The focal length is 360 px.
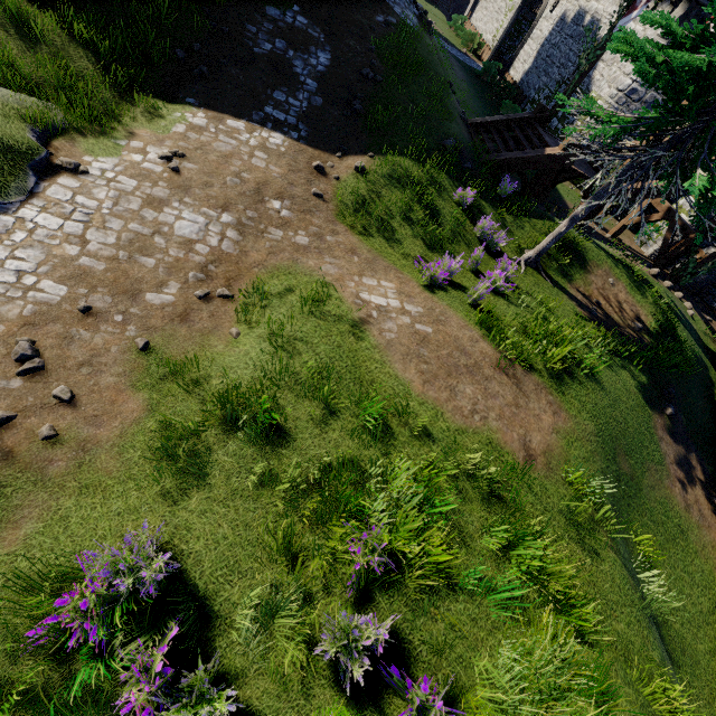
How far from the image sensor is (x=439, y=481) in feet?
14.6

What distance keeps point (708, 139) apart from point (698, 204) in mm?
2753

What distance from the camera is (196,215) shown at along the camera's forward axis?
6.86m

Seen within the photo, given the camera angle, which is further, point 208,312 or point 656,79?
point 656,79

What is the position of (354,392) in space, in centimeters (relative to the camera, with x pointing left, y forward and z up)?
(6, 543, -52)

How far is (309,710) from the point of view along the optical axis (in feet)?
10.9

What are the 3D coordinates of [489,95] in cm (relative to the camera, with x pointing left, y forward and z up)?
(-970, 2642, 1936)

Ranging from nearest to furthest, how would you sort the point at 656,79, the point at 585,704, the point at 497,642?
the point at 585,704
the point at 497,642
the point at 656,79

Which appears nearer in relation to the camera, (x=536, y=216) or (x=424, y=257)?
(x=424, y=257)

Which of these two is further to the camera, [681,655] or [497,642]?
[681,655]

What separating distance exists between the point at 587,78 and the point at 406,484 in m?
27.9

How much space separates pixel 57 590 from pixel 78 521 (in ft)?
2.11

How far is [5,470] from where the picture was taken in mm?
3818

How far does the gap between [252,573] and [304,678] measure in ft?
3.51

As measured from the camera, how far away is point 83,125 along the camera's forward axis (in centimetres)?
720

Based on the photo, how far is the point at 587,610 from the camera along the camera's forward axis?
4324mm

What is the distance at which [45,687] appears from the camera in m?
2.95

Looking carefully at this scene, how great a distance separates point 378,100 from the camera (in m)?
10.5

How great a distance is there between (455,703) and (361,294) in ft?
19.2

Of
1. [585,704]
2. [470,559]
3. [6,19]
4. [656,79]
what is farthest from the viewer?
[6,19]

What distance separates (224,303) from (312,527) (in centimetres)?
397

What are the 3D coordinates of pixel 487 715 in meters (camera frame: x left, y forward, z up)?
(-1.22, 3.38, -3.38)

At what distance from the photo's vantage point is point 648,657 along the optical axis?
461 centimetres
